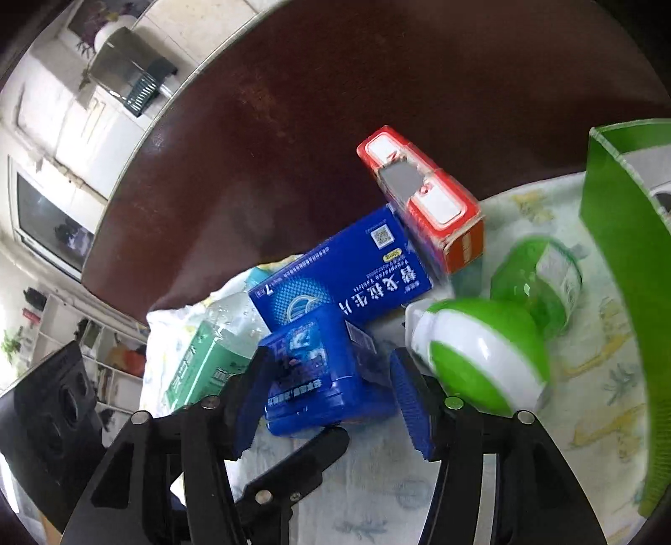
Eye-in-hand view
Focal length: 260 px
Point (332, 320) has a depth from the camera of 11.9 cm.
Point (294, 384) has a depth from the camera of 11.2 cm.
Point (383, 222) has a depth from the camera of 13.3 cm.
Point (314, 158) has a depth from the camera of 14.3 cm.
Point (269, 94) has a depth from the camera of 10.7 cm.
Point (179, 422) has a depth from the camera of 6.3 cm.
